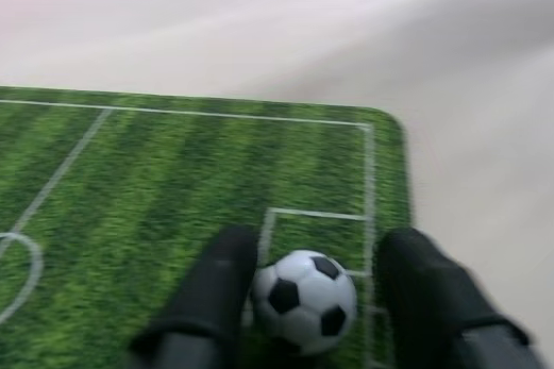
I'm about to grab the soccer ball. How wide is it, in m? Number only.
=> 0.027
